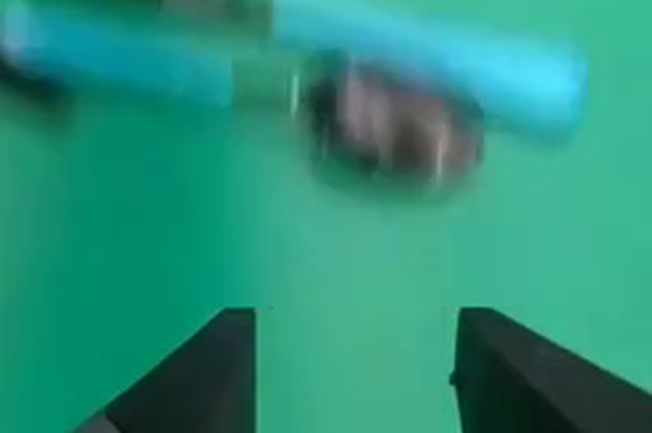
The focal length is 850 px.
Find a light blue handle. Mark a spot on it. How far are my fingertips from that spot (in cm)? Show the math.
Where the fingertips would meet: pixel (361, 340), depth ~ 10.9 cm
Light blue handle: pixel (516, 74), depth ~ 26.2 cm
Forward = object depth - fingertip depth = 26.2 - 10.9 = 15.3 cm
Right of the fingertips ~ 6.3 cm
Down from the fingertips ~ -5.6 cm
Straight-line distance = sqrt(forward**2 + right**2 + down**2) = sqrt(15.3**2 + 6.3**2 + (-5.6)**2) = 17.5 cm
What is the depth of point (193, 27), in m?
0.288
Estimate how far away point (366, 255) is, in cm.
23.5
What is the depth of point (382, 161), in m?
0.248
